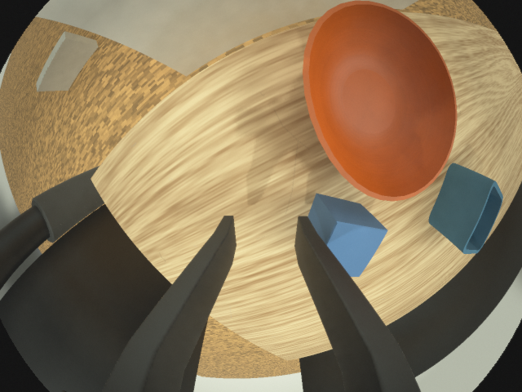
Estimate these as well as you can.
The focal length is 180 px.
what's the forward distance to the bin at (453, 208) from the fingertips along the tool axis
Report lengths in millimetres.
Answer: 13 millimetres.
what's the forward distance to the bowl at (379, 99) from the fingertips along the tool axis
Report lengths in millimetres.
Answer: 38 millimetres.
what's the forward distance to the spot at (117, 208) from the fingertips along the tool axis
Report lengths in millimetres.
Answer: 32 millimetres.
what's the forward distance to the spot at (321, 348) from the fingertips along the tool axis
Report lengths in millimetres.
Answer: 28 millimetres.
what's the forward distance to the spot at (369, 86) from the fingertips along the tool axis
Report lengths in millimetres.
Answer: 38 millimetres.
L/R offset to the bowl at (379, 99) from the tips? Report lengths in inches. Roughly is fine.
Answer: 3 inches right.
